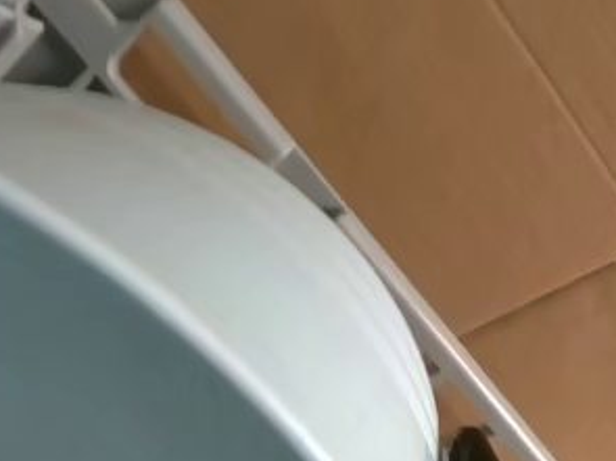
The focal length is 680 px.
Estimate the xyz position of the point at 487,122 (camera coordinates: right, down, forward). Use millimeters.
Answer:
(88, -53, 323)

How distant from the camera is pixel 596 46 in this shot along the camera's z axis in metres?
0.29

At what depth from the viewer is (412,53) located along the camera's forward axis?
0.32 meters

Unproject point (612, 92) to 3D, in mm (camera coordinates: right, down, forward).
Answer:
(141, -64, 296)

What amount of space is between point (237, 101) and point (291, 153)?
2.7 centimetres

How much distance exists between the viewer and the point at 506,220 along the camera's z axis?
1.129ft

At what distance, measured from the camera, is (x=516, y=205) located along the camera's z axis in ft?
1.11

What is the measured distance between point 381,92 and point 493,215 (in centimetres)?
8.6

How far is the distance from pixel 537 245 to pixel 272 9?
0.585ft

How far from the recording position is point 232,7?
0.34 meters

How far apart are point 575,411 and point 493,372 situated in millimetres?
56

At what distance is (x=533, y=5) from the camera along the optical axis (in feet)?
0.96

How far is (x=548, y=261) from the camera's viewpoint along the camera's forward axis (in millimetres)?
347

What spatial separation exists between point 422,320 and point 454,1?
146mm

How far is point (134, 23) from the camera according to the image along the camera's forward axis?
25.5 cm

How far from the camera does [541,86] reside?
307 mm

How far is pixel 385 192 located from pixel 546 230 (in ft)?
0.29

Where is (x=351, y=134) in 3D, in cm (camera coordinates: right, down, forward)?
(2.4, -4.9, 35.1)

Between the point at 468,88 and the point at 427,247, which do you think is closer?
the point at 468,88
